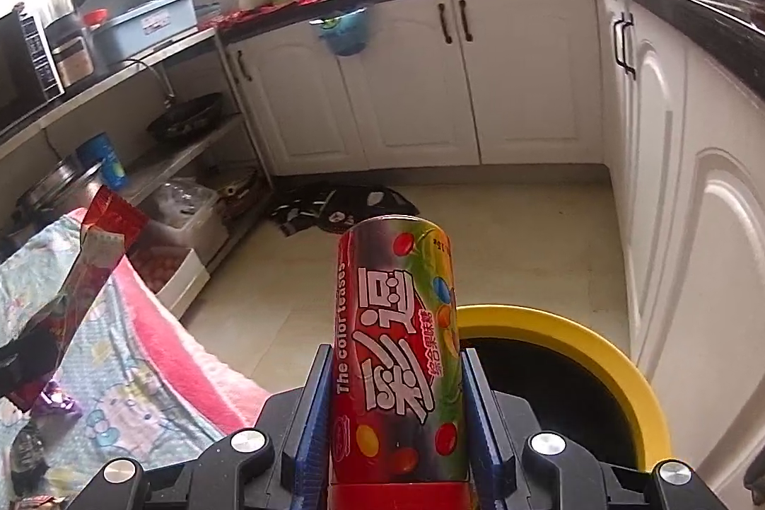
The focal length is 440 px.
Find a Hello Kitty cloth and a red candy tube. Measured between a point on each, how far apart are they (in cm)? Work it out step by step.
Hello Kitty cloth: pixel (155, 400), depth ≈ 28.6 cm
Red candy tube: pixel (399, 448), depth ≈ 9.2 cm
Offset across the image ≈ 20.0 cm
Depth offset = 28.6 - 9.2 = 19.4 cm
Distance = √(offset across the image² + depth offset²) = √(20.0² + 19.4²) = 27.9 cm
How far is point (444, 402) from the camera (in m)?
0.10
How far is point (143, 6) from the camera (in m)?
1.06
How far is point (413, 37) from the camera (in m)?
1.19
